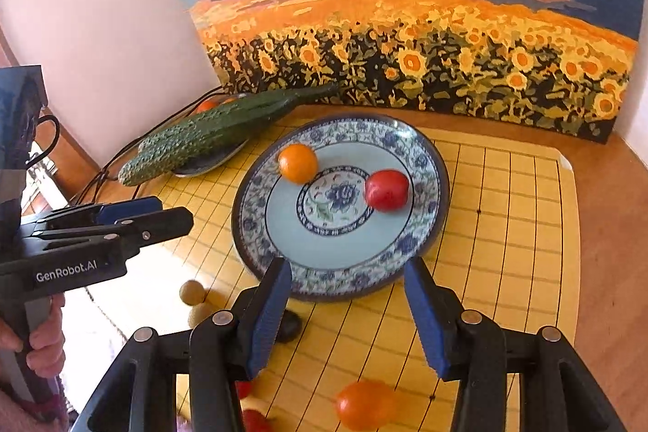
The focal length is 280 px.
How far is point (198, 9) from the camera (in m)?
0.262
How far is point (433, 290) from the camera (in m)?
0.089
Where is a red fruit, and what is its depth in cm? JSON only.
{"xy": [386, 189], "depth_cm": 19.0}
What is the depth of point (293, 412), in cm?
13.9
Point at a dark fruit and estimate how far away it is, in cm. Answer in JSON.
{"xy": [288, 326], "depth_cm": 16.0}
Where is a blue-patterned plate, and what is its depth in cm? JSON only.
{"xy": [349, 273], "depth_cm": 18.4}
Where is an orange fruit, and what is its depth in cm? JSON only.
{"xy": [366, 406], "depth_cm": 11.5}
